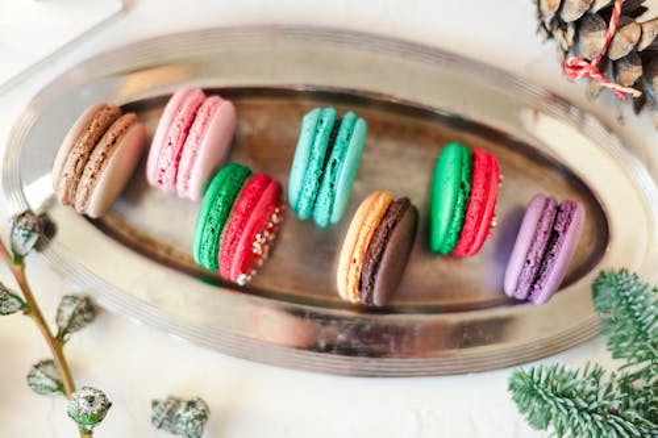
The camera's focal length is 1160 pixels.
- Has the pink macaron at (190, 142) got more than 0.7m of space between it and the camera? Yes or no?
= no
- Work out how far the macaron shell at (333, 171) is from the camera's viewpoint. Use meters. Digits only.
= 0.443
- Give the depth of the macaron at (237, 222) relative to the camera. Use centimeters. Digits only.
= 44.6
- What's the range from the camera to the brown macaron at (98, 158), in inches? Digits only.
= 17.6
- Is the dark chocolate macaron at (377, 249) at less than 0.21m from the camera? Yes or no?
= no
